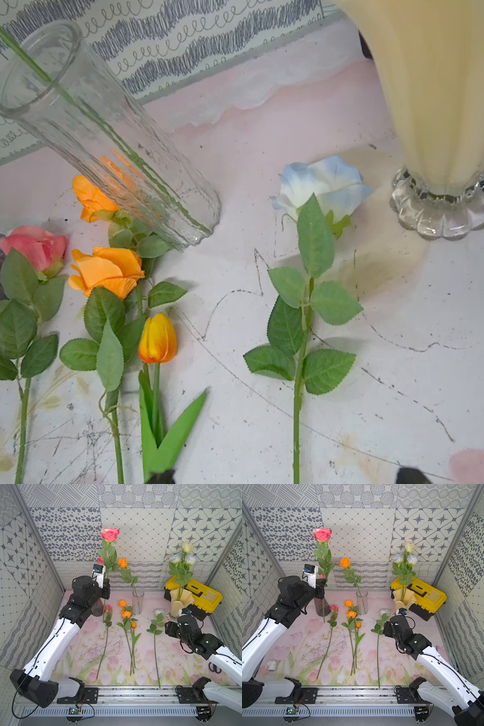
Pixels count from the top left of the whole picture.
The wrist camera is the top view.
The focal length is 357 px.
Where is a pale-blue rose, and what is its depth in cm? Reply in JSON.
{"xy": [322, 185], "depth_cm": 29.2}
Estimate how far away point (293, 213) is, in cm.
31.5
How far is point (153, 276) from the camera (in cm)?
40.6
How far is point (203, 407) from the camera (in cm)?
33.4
